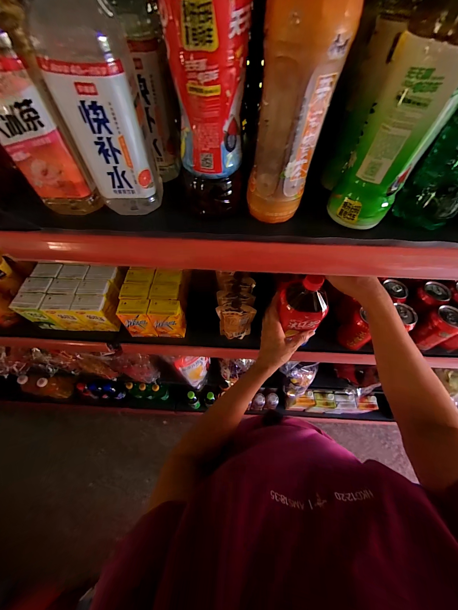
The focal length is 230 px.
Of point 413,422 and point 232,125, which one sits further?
point 413,422

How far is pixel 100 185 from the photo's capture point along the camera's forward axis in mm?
253

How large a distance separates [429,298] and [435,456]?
35.5cm

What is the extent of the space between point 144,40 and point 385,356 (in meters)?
0.494

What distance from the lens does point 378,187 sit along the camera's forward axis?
0.763ft

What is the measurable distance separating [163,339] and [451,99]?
69.8cm

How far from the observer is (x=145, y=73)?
22.9 cm

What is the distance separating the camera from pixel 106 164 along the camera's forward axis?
0.759 feet

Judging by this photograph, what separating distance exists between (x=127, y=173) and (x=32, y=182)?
107 mm

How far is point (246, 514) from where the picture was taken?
0.699 feet

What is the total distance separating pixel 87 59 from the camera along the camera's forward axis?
0.563 ft

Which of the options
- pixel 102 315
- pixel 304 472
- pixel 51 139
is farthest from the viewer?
pixel 102 315

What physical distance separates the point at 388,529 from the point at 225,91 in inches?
15.22

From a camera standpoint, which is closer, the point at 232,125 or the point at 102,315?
the point at 232,125

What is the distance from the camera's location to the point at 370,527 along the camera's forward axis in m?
0.195

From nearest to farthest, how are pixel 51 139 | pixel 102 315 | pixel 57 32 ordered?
1. pixel 57 32
2. pixel 51 139
3. pixel 102 315

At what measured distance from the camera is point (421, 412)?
324 mm

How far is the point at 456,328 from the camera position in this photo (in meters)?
0.475

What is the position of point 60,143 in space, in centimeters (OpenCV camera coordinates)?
(-16.4, -15.8, 22.2)

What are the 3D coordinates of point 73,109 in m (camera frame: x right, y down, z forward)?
(-0.132, -0.167, 0.194)

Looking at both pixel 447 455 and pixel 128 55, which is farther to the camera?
pixel 447 455

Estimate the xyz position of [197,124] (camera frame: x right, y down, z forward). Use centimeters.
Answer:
(-2.8, -15.8, 19.9)

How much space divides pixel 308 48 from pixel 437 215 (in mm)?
222
